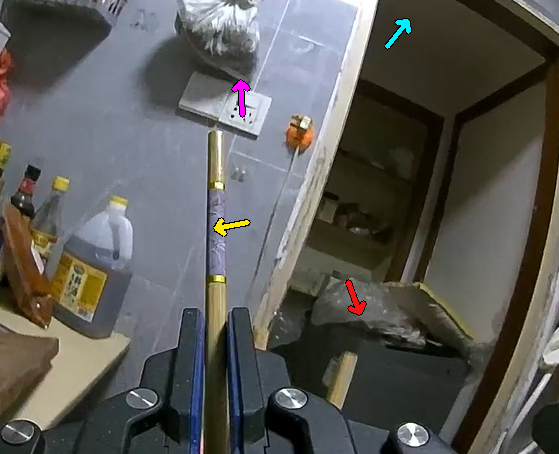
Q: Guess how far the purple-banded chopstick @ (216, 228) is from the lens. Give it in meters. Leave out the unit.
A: 0.152
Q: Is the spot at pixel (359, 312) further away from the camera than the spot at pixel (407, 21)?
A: No.
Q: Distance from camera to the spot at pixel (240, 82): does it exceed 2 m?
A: No.
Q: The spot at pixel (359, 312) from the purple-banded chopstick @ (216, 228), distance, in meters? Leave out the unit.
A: 1.248
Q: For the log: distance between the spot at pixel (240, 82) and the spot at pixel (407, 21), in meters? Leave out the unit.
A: 1.281
